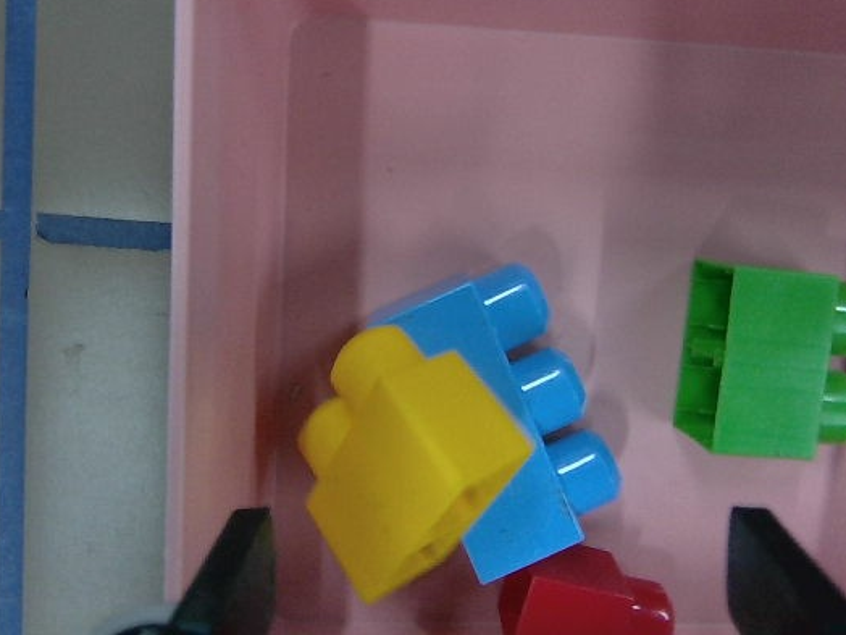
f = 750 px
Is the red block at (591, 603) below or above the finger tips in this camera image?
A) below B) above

A)

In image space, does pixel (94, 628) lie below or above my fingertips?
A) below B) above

A)

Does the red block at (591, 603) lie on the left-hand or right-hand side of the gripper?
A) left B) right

B)

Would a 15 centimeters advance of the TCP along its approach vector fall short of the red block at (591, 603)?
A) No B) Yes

A)

